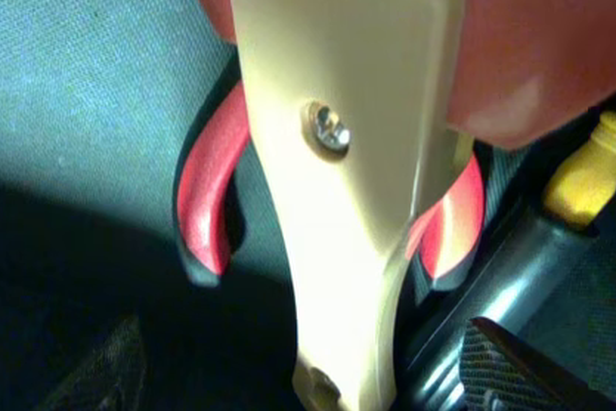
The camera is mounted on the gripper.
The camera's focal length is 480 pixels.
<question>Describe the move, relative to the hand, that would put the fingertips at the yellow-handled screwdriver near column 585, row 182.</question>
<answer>6.2 centimetres to the right, 2.8 centimetres up, 2.3 centimetres forward.</answer>
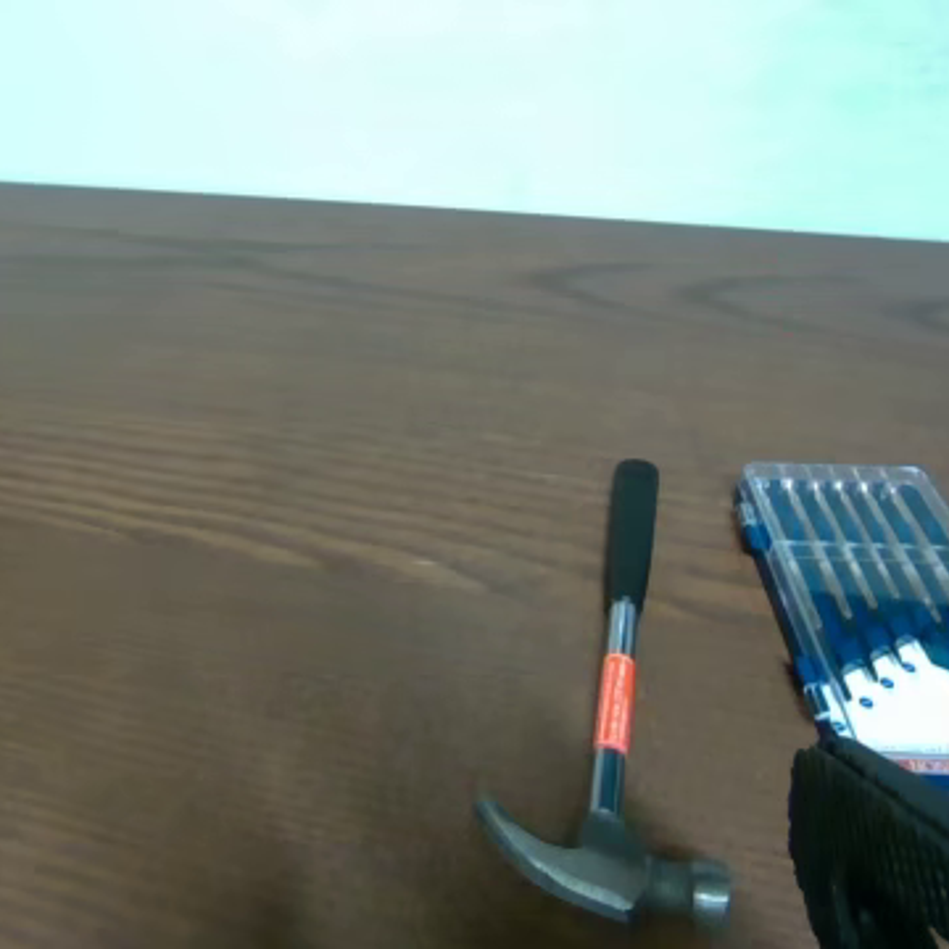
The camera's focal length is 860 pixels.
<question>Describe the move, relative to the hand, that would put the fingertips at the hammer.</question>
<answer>5.6 centimetres to the right, 10.9 centimetres down, 7.6 centimetres forward.</answer>
